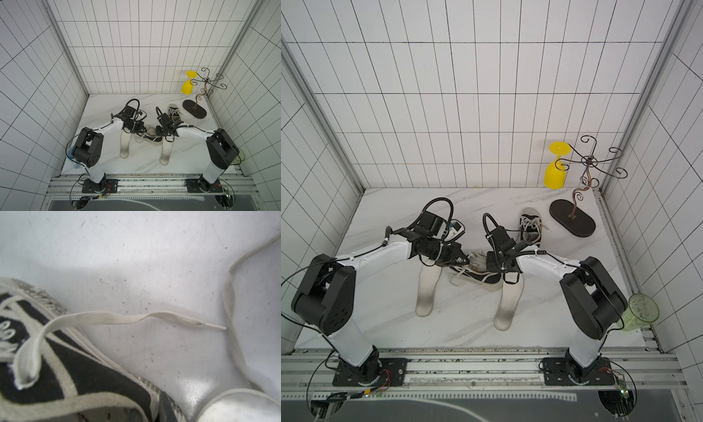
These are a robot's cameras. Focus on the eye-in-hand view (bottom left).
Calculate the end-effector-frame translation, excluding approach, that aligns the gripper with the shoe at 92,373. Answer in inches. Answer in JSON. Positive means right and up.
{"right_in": -1.4, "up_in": 1.0}
